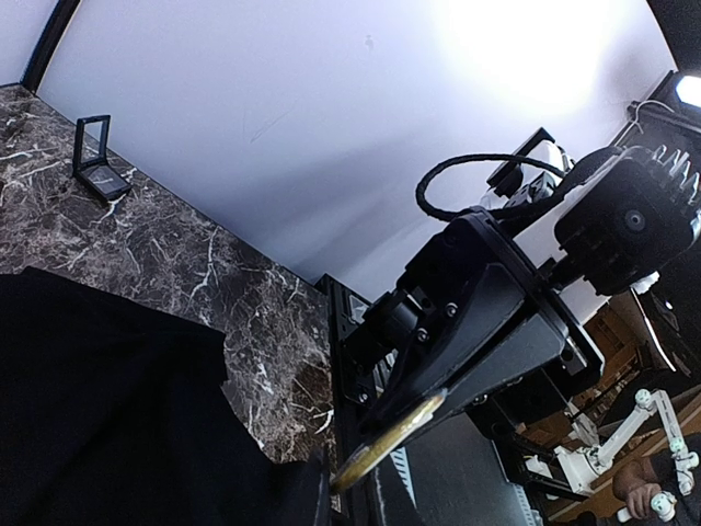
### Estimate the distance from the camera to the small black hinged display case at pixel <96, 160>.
454 mm

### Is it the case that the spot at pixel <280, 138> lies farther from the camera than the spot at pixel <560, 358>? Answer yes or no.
Yes

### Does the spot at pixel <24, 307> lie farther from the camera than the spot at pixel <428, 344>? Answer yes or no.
Yes

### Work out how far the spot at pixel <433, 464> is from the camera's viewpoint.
507 mm

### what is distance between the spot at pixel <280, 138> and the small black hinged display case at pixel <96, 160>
307 mm

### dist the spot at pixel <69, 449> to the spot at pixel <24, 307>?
129 mm

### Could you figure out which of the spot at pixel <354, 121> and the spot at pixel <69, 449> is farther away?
The spot at pixel <354, 121>

